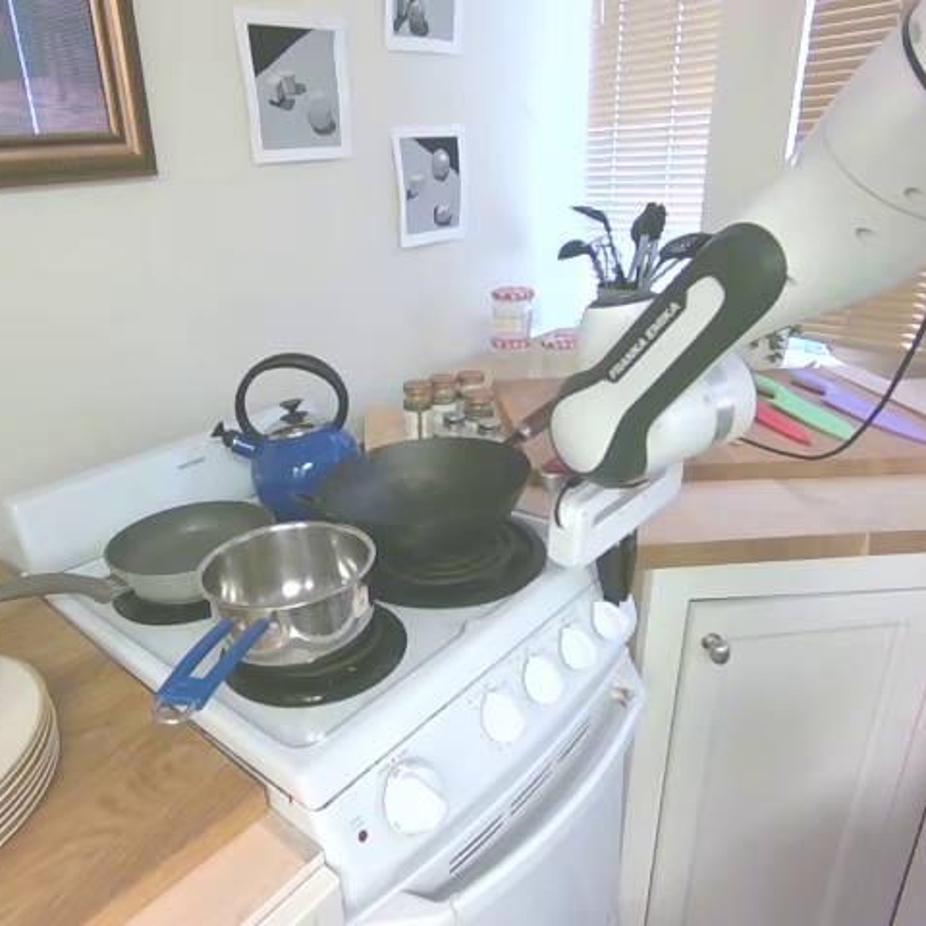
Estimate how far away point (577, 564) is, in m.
0.75
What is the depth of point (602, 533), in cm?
76.2
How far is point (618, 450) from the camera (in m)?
0.59
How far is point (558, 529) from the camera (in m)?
0.74
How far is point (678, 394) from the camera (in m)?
0.54
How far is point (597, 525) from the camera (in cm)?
75.1
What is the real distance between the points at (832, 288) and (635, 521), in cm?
37.7
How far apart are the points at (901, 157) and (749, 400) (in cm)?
25.2
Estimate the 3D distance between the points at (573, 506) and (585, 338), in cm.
15.9
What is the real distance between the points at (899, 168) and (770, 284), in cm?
8.4
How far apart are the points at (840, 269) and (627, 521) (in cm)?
38.1
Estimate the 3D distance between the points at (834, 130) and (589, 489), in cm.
38.2
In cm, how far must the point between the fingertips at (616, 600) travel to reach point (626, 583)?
3.0
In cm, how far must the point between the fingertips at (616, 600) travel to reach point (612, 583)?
3.6
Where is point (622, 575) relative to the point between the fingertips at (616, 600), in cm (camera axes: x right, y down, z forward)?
-0.4, -3.3, -2.9
